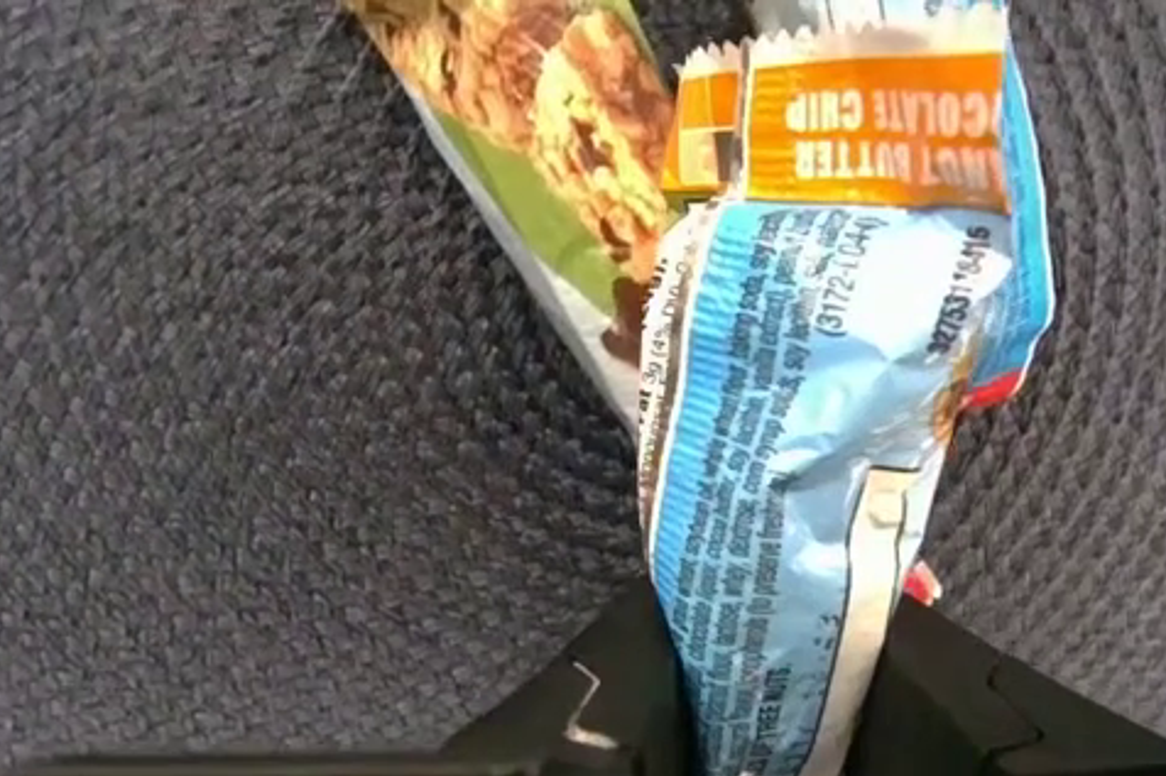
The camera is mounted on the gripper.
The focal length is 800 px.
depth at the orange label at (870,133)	2.6 inches
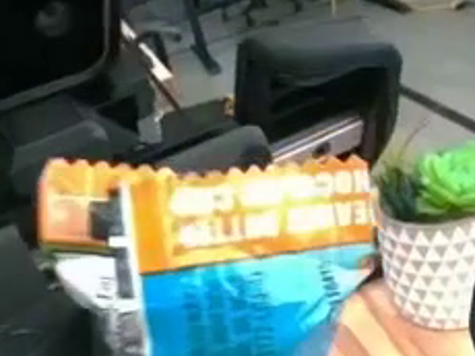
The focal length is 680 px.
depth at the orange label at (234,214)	3.0 inches
